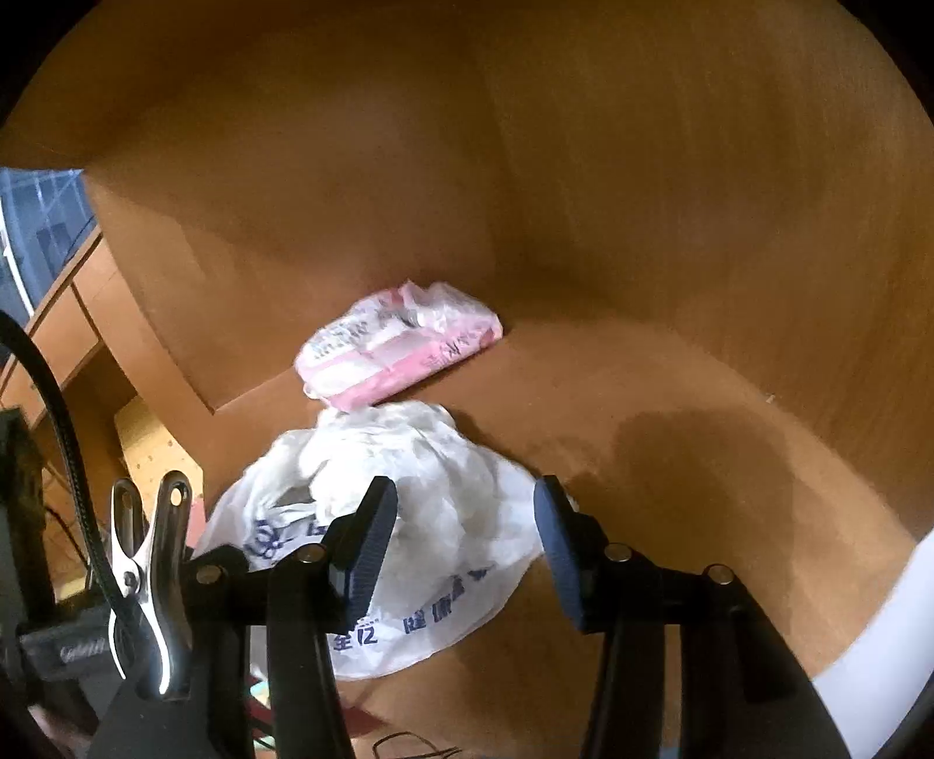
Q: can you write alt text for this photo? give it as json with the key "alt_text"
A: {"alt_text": "a black two-fingered gripper in front of a crumpled white plastic bag and a pink and white packet on a brown wooden surface"}
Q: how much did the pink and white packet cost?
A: the photo doesn't show a price for it, so i can't tell.
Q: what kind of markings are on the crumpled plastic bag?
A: it has dark blue printed characters on it.
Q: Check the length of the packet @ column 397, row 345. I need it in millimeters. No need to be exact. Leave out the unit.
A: 159
